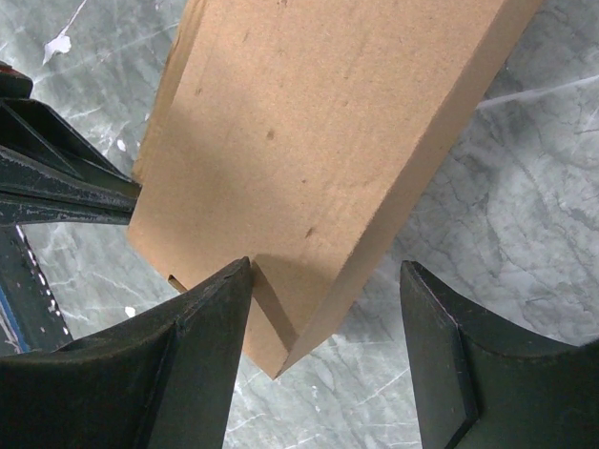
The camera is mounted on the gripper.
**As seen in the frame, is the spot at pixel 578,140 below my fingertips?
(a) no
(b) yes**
(a)

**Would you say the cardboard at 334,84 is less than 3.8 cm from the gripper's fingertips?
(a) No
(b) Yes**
(a)

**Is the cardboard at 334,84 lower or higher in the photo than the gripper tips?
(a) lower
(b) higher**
(b)

